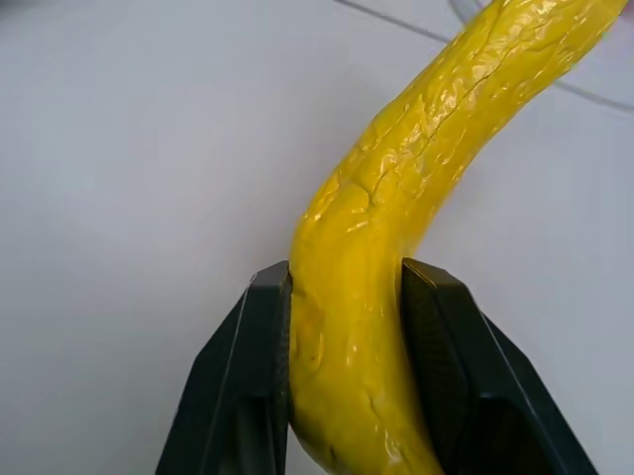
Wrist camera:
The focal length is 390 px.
What is the distance between the camera and the yellow banana at (416, 217), in inches?
Depth: 3.4 in.
What is the distance between the camera and the point at (336, 302), in inches?
Depth: 2.9 in.
What is the distance between the camera and the point at (390, 430), in inches?
Depth: 2.5 in.
What is the distance between the camera and the point at (479, 28), in inches?
Depth: 3.7 in.
What is the distance between the camera and the point at (367, 160), in inches?
Depth: 3.4 in.
What is the distance between the camera and the point at (339, 388), in inches?
Depth: 2.6 in.
depth from camera for the point at (374, 343)
Give it in inches.
The camera is 2.8 in from the point at (374, 343).
